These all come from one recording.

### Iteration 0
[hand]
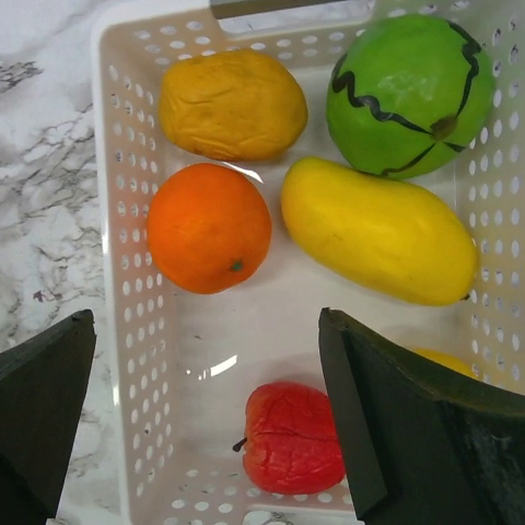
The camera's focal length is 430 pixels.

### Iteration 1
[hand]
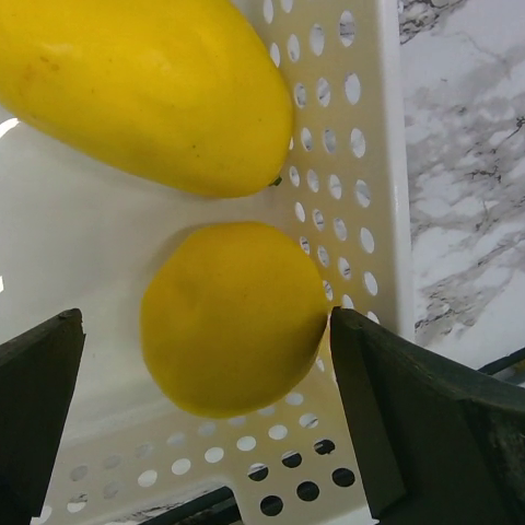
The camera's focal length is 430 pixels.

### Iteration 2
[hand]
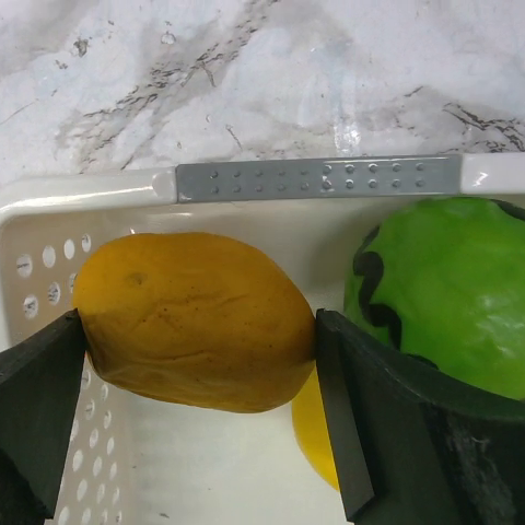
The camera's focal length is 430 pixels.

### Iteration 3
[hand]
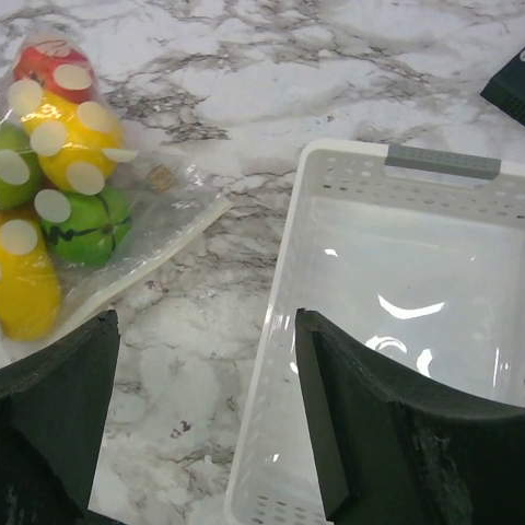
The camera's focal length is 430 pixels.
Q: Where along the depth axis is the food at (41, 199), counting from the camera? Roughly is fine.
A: approximately 35 centimeters
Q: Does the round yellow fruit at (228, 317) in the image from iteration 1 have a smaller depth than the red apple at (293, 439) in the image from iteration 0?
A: yes
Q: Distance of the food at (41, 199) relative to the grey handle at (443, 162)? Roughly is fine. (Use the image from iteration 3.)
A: approximately 31 centimeters
